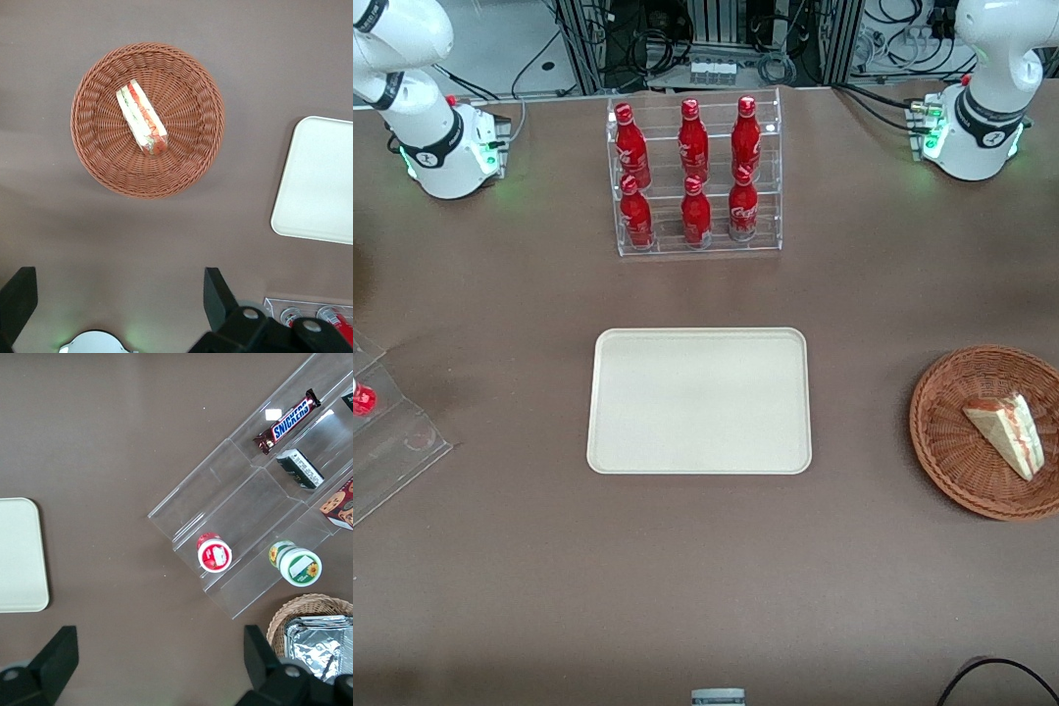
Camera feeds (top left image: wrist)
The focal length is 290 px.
### Gripper needs to face the sandwich near x=143, y=119. What's the shift across and up/down, in centimetres?
right by 1.3, then up by 10.2

### Would a 27 centimeters advance of the TCP along its approach vector fall short of the sandwich near x=143, y=119? Answer yes or no.
yes

